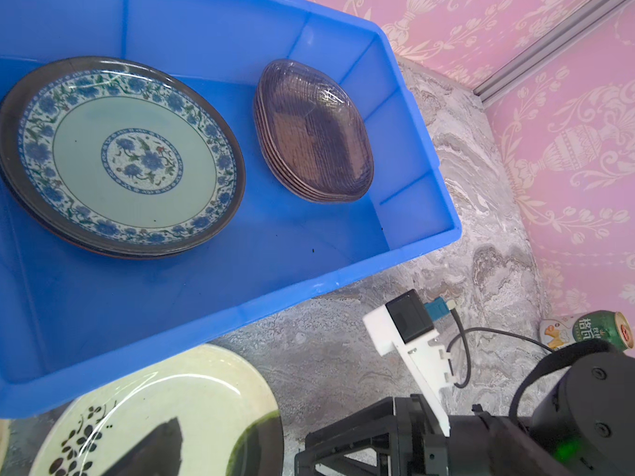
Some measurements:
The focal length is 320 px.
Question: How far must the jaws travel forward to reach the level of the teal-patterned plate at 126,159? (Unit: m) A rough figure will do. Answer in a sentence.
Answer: The remaining forward travel before the fingers are even with the teal-patterned plate at 126,159 is 0.18 metres.

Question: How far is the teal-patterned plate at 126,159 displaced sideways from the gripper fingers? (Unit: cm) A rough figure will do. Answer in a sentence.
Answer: The left/right gap between the gripper fingers and the teal-patterned plate at 126,159 measures 15 centimetres left.

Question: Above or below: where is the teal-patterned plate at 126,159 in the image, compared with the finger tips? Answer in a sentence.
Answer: In the image, the teal-patterned plate at 126,159 is above the finger tips.

